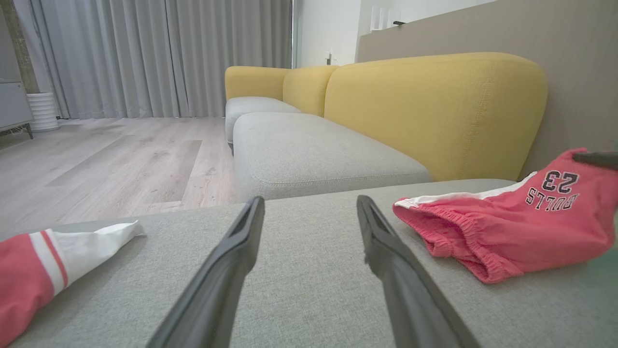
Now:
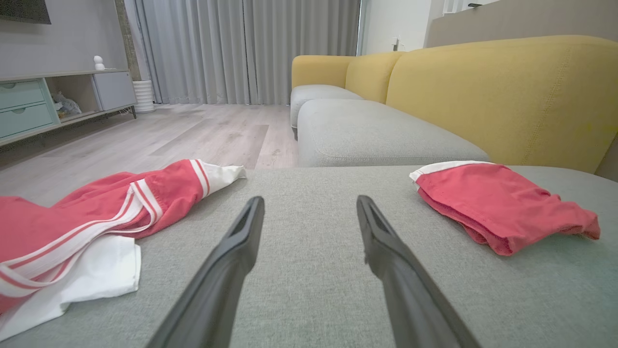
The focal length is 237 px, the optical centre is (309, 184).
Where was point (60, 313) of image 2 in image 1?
out of view
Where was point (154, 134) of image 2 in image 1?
[55, 157]
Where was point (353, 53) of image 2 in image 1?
[288, 64]
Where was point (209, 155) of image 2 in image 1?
[126, 180]
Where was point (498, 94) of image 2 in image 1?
[430, 108]
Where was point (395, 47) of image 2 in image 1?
[328, 61]
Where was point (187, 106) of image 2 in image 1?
[102, 121]
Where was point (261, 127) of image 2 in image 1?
[193, 143]
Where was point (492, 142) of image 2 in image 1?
[429, 155]
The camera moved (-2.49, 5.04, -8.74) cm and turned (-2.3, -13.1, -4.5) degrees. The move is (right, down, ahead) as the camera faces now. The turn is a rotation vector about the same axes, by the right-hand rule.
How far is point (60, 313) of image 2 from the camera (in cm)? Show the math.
Same point in image 1: out of view, so can't triangulate
Estimated depth ≈ 18.0 cm
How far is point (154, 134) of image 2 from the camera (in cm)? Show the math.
Same point in image 1: (55, 157)
Lens distortion: too large to triangulate
Estimated depth ≈ 198.5 cm
